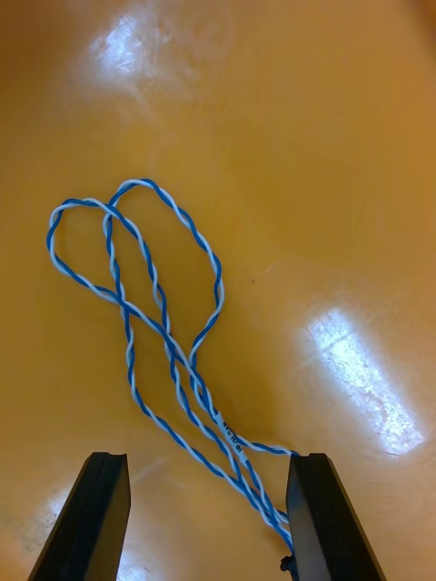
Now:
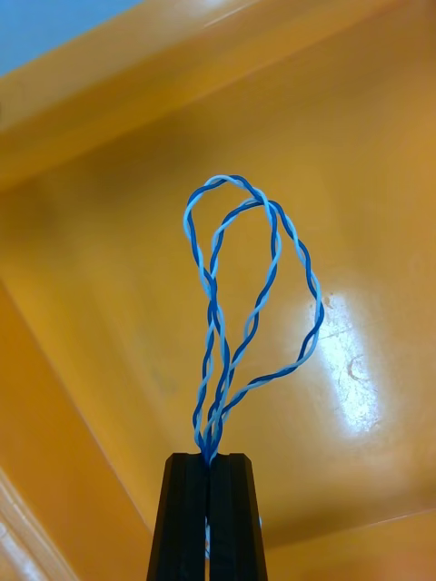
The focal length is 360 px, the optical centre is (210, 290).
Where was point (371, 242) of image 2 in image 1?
[299, 201]
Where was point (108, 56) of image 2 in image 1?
out of view
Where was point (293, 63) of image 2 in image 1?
out of view
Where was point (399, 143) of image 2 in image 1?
[290, 17]
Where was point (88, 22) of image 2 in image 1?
out of view
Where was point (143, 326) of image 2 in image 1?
out of view
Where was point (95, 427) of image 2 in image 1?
out of view
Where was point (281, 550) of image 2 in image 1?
out of view
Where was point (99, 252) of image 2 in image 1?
out of view
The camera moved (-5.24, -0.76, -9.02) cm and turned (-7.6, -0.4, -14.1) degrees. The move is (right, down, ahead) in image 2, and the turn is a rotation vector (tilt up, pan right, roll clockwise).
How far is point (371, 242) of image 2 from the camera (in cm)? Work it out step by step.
Match in image 1: (299, 201)
Lens distortion: small
Without the rotation = (299, 201) rotated by (7.6, 0.4, 14.1) degrees = (331, 175)
Parallax in y = 175 − 242 = -67 px
Pixels from centre = 175 − 290 = -115 px
Depth = (focal length × move down − pixels from centre × move ahead) / parallax = (360 × (-0.76) − (-115) × (-9.02)) / (-67) = (-273.6 − 1037.3) / (-67) = -1310.9 / (-67) = 19.6 cm
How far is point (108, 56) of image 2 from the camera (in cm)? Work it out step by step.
Match in image 1: out of view, so can't triangulate
Estimated depth ≈ 11.9 cm
